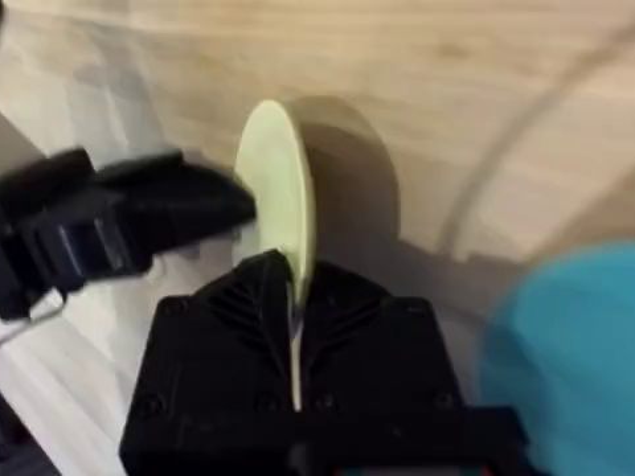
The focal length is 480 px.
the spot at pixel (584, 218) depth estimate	167 mm
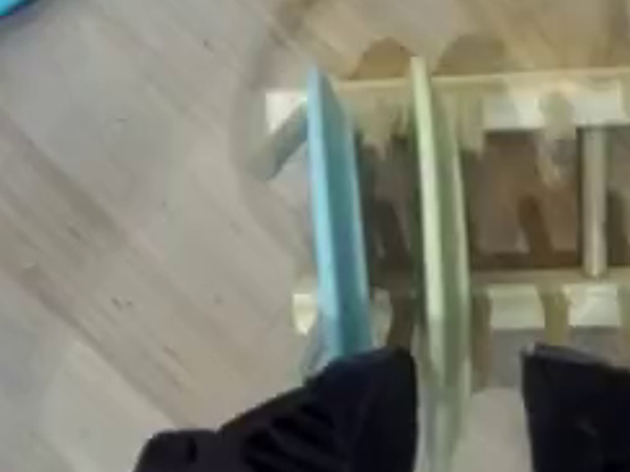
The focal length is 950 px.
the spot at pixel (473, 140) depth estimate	287 mm
